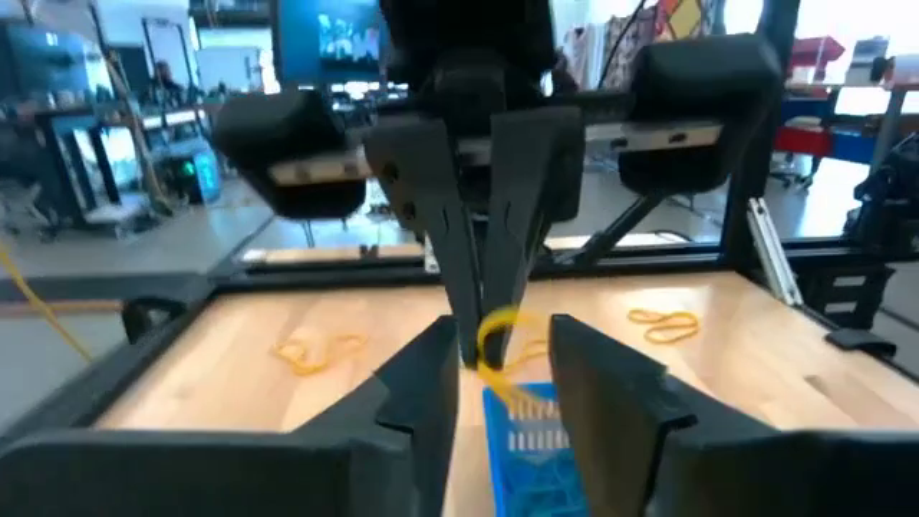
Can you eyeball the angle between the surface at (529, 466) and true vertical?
about 81 deg

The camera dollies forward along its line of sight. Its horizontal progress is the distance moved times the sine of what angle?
about 67 deg

